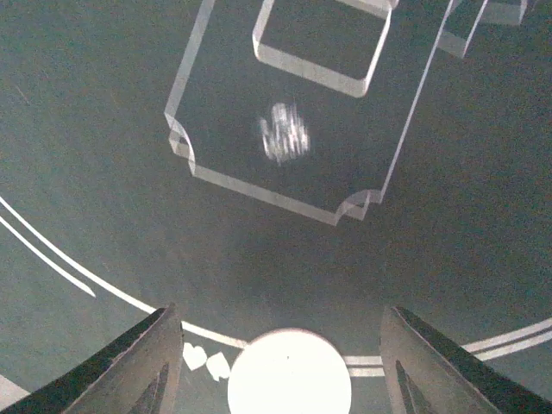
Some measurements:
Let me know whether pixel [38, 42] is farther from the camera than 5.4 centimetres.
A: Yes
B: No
A
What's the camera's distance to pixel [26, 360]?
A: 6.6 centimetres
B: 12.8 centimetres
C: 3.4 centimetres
B
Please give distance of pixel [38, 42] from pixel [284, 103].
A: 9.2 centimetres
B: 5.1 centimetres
A
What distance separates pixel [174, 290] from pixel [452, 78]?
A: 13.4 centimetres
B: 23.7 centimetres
A
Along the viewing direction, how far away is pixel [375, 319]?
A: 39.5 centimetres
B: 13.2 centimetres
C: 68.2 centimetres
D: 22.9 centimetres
B
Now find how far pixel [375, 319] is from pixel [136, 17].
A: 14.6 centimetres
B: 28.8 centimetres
A
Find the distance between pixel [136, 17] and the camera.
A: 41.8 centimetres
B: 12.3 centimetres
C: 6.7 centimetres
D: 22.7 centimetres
B
